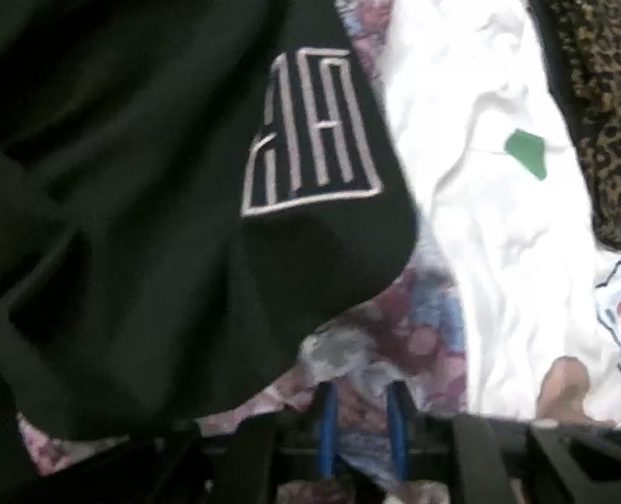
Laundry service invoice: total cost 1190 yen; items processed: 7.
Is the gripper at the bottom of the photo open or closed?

The gripper is open, with a gap between its two blue-sided fingers.

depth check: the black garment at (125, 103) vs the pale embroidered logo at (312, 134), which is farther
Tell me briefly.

The pale embroidered logo, it's more distant.

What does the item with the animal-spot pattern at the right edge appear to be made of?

It appears to be made of fabric.

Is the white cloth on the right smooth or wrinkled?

The white cloth is wrinkled.

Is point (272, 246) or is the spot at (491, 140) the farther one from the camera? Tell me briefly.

I think the spot at (491, 140).

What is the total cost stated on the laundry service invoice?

1190 yen

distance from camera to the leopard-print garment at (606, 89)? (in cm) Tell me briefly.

I'd say 35.2 cm.

